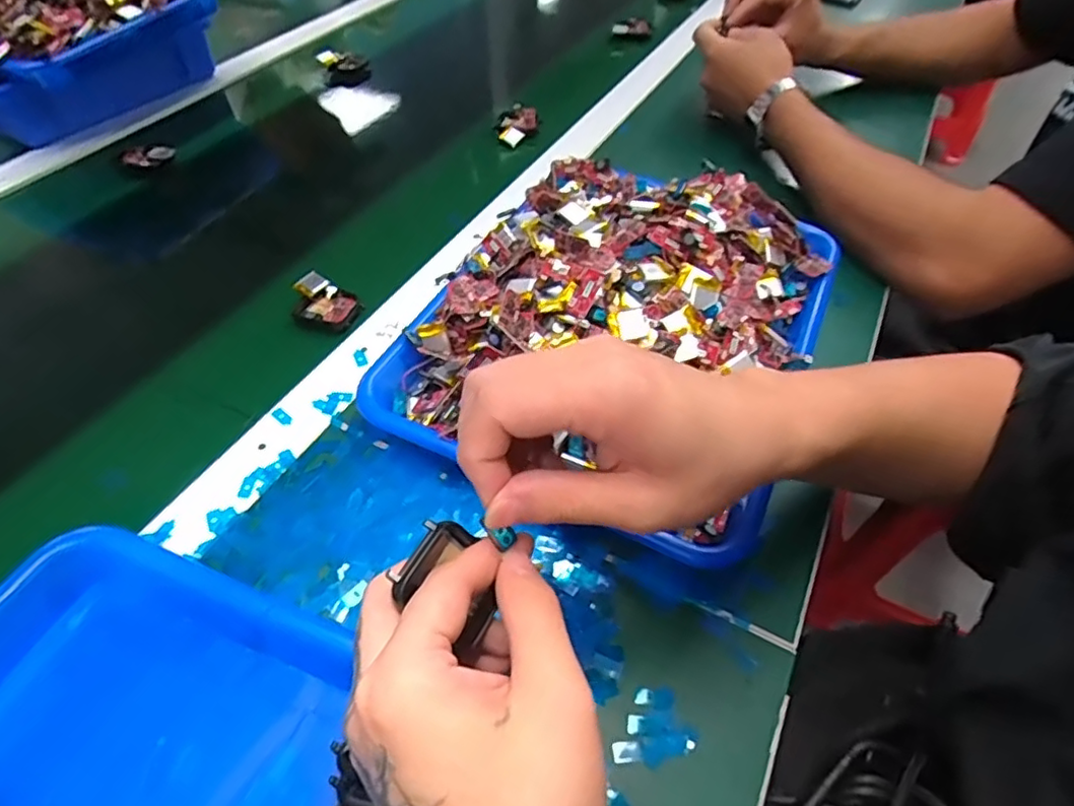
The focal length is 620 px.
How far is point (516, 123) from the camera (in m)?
0.656
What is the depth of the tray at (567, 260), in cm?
43.2
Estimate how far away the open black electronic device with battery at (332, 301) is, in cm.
46.7
